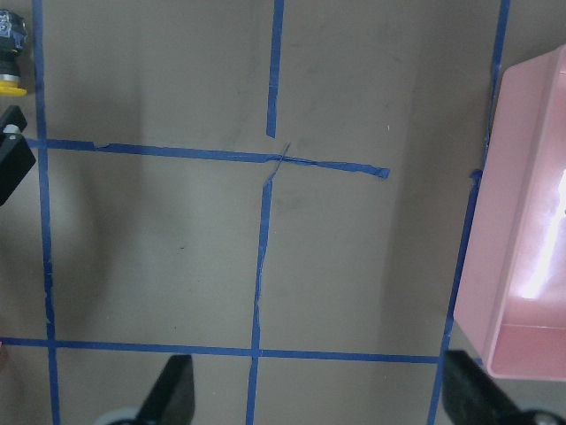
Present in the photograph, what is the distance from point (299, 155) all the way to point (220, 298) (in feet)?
0.62

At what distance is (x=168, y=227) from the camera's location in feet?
1.51

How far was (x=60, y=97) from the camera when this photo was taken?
425 mm

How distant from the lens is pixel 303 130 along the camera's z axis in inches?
17.46

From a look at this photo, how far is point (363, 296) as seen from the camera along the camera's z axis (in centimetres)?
48.9

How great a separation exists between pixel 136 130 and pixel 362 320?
33.7 cm

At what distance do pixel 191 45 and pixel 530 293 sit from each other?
48.2cm

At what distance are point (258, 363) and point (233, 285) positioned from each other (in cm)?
10.6

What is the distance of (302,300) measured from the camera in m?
0.49

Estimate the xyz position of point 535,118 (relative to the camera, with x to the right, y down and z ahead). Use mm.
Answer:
(228, -87, 370)

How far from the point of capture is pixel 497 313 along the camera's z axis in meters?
0.40

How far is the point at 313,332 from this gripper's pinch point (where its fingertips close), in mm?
348

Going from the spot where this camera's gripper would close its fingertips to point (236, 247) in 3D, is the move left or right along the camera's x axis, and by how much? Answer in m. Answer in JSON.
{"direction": "left", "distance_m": 0.066}

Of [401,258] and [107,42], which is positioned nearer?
[107,42]

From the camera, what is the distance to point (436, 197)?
466 mm

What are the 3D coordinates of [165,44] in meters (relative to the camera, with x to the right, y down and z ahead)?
(-0.120, -0.172, 0.418)

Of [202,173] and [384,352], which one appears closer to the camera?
[202,173]

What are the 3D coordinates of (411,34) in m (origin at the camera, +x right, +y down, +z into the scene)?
(0.133, -0.187, 0.426)

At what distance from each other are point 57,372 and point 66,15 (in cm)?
40.3

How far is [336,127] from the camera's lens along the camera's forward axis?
0.44m

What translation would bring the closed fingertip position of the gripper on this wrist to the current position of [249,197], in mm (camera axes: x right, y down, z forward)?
(-50, -76, 297)

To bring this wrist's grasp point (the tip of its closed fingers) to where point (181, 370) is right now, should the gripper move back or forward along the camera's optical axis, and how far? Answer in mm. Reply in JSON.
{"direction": "back", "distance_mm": 28}

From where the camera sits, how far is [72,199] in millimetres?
449

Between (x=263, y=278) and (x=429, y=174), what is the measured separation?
22.3 centimetres

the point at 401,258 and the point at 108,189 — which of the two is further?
the point at 401,258
